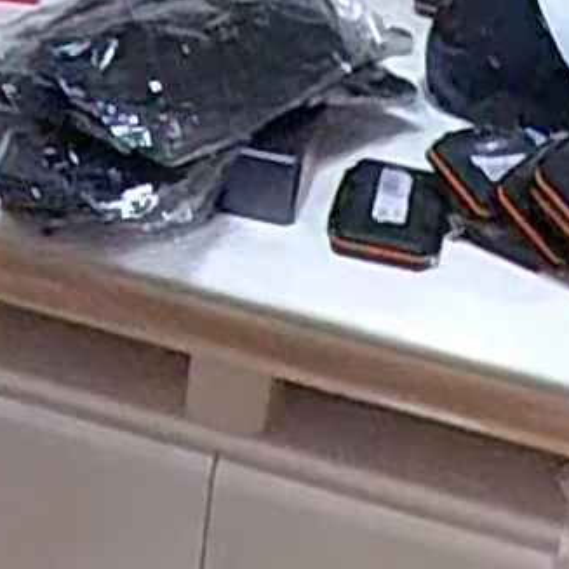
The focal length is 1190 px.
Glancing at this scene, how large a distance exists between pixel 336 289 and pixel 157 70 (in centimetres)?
18.8

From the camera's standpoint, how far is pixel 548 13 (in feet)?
3.259

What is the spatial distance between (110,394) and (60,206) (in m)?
0.161

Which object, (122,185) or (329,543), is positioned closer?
(122,185)

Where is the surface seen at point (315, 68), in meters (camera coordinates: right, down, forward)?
(0.022, -0.153, 0.850)

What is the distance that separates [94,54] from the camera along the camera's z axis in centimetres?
77.3

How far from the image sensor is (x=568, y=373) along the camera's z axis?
74.2 centimetres

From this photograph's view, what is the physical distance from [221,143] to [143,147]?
0.051 m

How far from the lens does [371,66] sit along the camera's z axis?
3.129 ft

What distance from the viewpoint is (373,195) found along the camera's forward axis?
83.5 cm

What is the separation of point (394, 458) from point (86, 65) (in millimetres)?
336

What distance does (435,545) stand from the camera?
2.809ft

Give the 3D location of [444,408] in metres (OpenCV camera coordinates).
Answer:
(0.106, 0.082, 0.783)

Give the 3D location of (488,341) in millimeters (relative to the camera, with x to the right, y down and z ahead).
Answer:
(130, 37, 759)

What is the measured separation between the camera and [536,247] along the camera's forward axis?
0.828m

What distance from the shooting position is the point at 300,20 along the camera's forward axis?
2.964 ft

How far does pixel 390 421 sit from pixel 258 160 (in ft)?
0.645

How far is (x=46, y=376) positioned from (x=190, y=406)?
0.361ft

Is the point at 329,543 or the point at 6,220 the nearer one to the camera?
the point at 6,220

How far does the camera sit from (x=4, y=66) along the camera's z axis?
80.0cm
